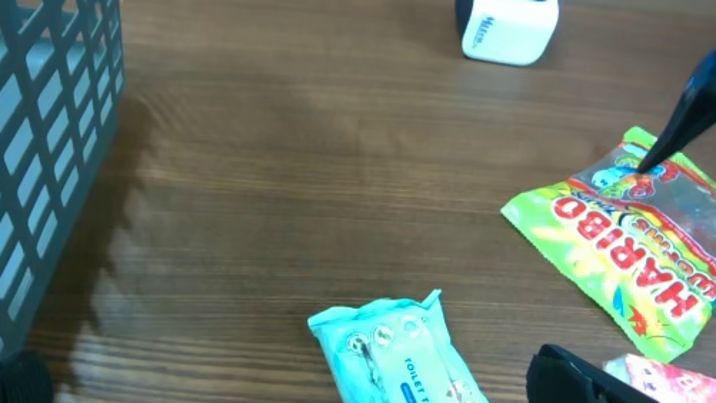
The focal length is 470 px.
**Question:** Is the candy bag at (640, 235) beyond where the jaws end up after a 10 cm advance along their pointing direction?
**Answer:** Yes.

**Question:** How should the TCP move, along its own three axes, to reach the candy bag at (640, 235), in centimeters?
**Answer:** 25.3 cm to the right, then 9.1 cm down, then 22.1 cm forward.

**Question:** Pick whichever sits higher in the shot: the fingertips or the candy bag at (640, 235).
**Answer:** The candy bag at (640, 235).

